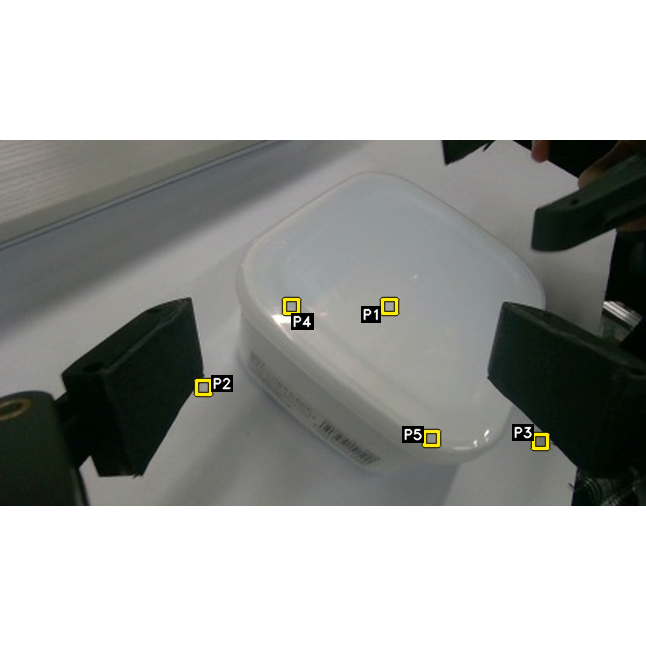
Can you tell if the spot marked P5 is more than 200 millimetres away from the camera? No
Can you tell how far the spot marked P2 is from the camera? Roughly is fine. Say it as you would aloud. One hundred fifty-six millimetres
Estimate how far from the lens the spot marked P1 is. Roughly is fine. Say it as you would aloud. One hundred twenty-nine millimetres
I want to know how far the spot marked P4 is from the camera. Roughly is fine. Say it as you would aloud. One hundred fifteen millimetres
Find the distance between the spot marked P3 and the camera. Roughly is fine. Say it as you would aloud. One hundred ninety-four millimetres
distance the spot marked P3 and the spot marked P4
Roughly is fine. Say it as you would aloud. One hundred seventy-six millimetres
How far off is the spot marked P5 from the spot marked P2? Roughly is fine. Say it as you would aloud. One hundred four millimetres
